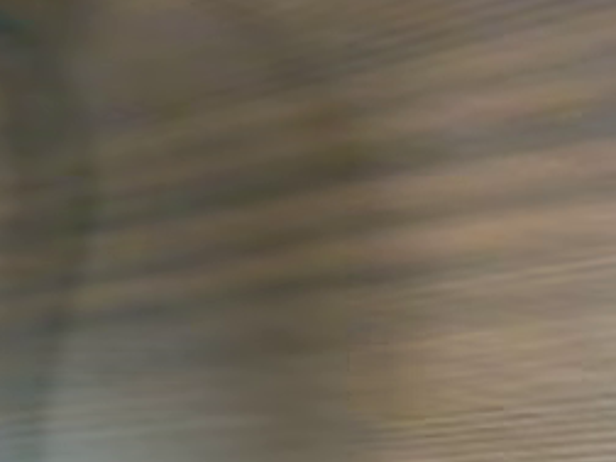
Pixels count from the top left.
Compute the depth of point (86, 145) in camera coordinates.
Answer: about 160 millimetres
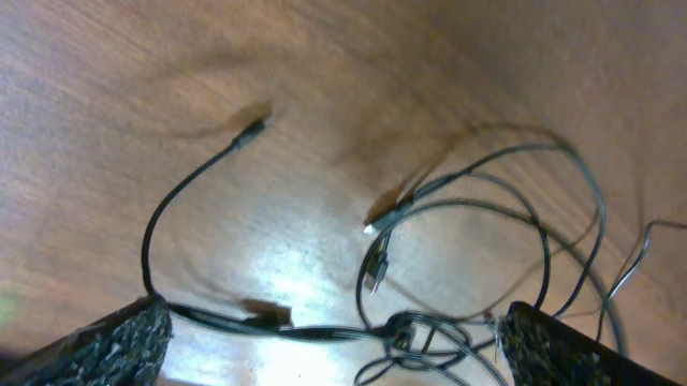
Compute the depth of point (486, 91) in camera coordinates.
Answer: about 235 millimetres
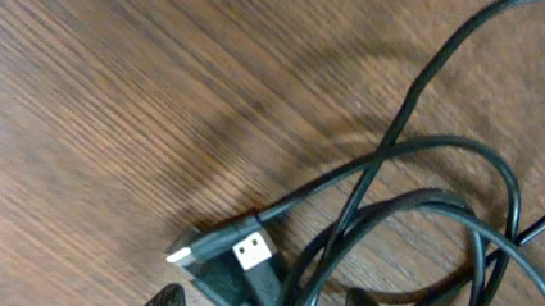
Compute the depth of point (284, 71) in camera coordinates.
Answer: about 131 millimetres
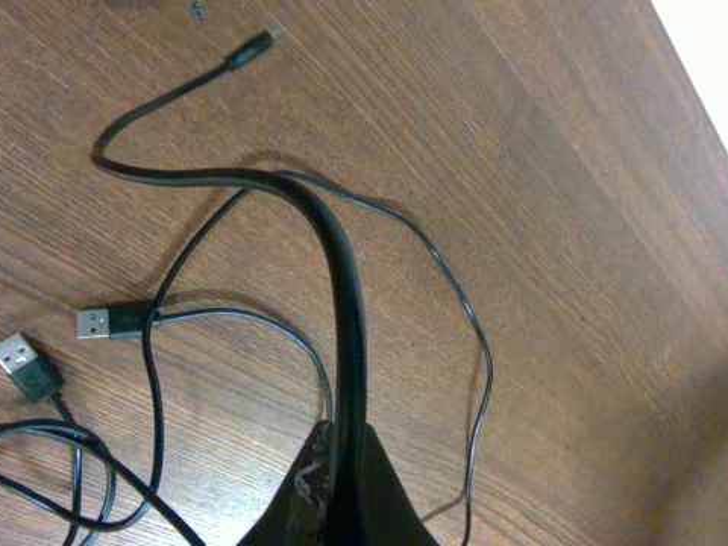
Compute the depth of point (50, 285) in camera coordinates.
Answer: about 208 millimetres
